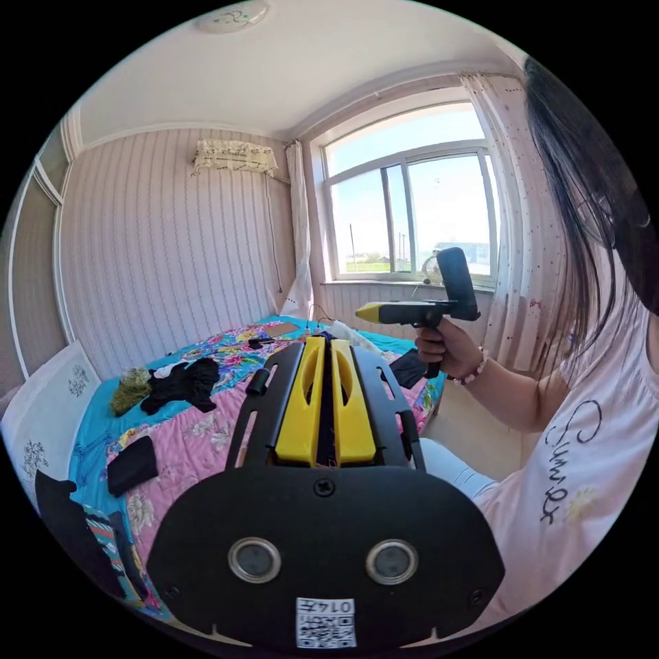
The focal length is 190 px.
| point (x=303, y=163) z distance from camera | 202.9 cm |
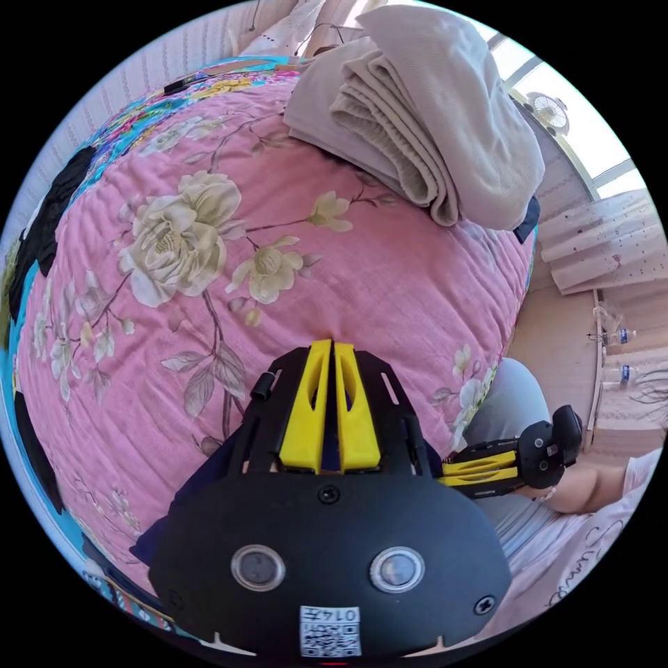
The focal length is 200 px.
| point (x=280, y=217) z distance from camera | 18.9 cm |
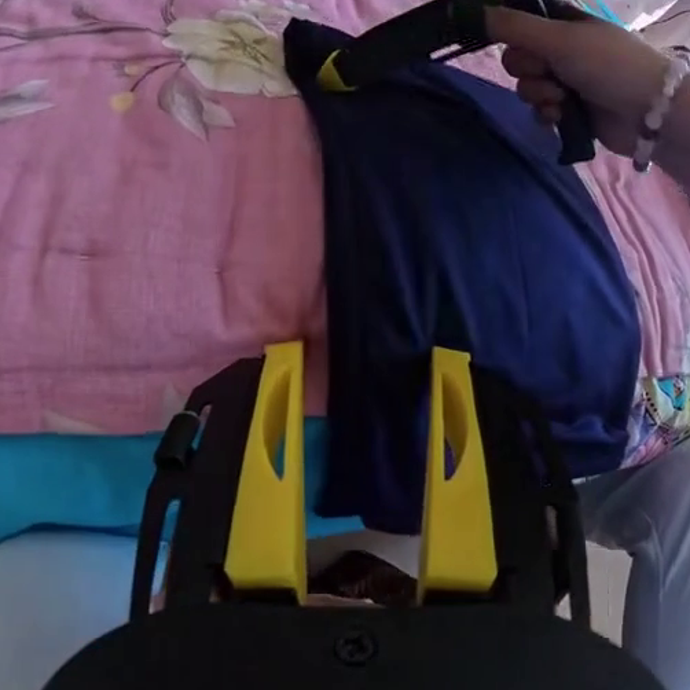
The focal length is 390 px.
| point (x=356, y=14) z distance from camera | 28.4 cm |
